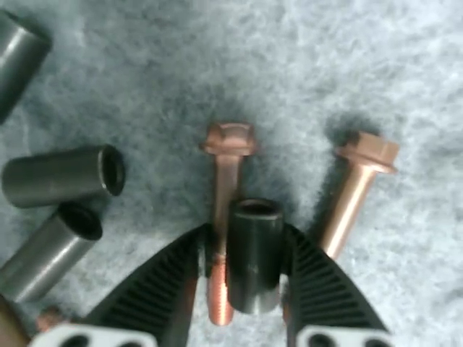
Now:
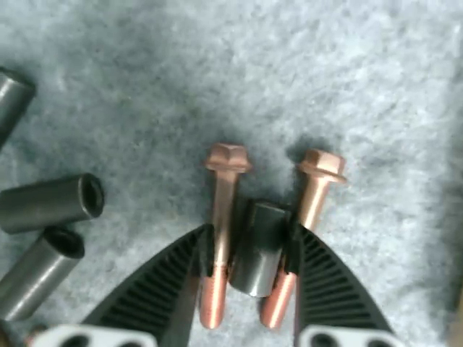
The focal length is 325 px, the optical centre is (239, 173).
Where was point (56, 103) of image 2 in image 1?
[74, 60]
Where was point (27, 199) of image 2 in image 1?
[40, 171]
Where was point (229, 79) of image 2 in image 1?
[277, 42]
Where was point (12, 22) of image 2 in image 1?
out of view
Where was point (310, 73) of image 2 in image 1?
[373, 41]
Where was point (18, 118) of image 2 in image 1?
[30, 76]
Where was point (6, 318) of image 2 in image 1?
[17, 299]
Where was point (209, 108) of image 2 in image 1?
[251, 76]
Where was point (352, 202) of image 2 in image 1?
[408, 196]
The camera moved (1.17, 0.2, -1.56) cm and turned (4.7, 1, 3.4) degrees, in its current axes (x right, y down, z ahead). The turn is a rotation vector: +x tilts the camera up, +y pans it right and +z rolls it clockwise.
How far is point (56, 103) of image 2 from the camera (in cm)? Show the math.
Match in image 1: (74, 60)
Lens distortion: small
Corrected for the turn = (74, 60) rotated by (-4.7, -1, -3.4) degrees = (65, 98)
Disparity in x = 65 - 56 = 9 px, too small to triangulate
Depth ≈ 12.5 cm
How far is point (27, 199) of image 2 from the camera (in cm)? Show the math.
Match in image 1: (40, 171)
Lens distortion: small
Corrected for the turn = (40, 171) rotated by (-4.7, -1, -3.4) degrees = (32, 210)
Disparity in y = 210 - 199 = 11 px
Pixels from centre = 210 - 173 = 37 px
Depth = (focal length × move down - pixels from centre × move ahead) / disparity = (325 × 0.2 - 37 × (-1.56)) / 11 = (65 - (-57.72)) / 11 = 122.72 / 11 = 11.2 cm
